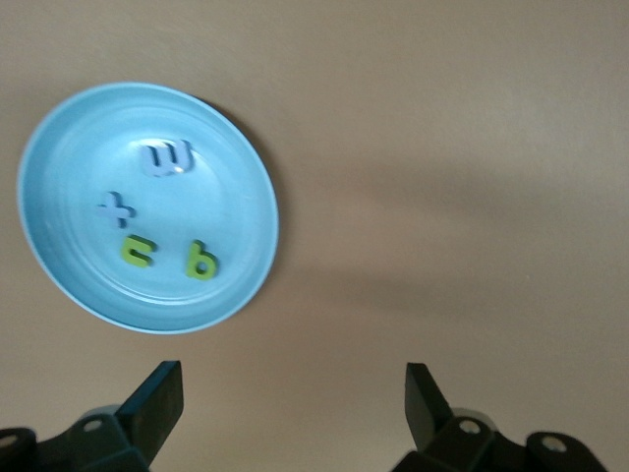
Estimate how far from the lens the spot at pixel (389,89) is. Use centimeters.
29.0
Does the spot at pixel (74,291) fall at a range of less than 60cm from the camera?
Yes.
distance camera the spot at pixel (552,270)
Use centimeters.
33.5
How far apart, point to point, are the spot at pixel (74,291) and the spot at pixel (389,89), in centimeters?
30.3
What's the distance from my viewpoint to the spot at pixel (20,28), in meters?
0.277
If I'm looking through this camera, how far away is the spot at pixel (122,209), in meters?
0.305
